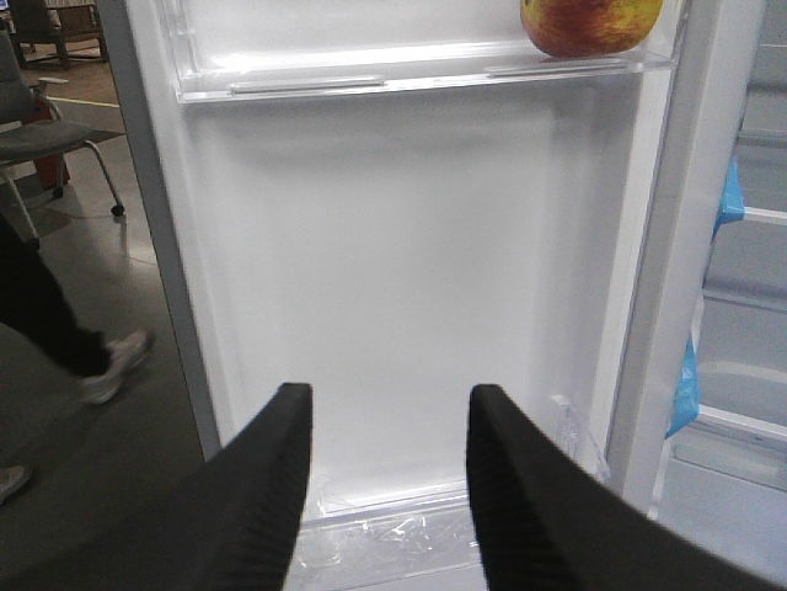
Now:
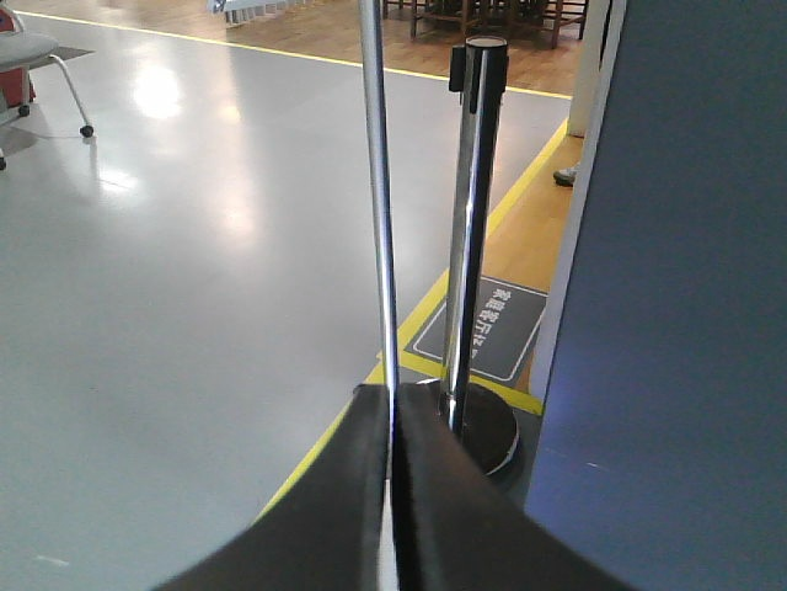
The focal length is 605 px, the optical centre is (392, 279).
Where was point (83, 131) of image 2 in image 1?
[113, 210]
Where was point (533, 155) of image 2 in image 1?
hidden
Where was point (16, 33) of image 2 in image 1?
[53, 122]
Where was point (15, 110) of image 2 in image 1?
[49, 192]
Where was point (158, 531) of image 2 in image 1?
out of view
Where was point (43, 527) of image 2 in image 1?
out of view
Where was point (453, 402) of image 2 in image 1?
hidden
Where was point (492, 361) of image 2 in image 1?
hidden
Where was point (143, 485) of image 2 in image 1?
hidden
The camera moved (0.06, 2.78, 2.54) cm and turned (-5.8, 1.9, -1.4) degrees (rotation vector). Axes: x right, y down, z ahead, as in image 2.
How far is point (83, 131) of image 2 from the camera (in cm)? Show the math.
Match in image 1: (113, 210)
Lens distortion: small
Corrected for the turn = (113, 210) rotated by (5.8, -1.9, 1.4) degrees = (86, 138)
Shift in y = 138 − 131 = 7 px, too small to triangulate
Depth by eye ≈ 290.1 cm
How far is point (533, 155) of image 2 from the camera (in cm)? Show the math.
Match in image 1: hidden, so can't triangulate
Depth by eye ≈ 278.4 cm
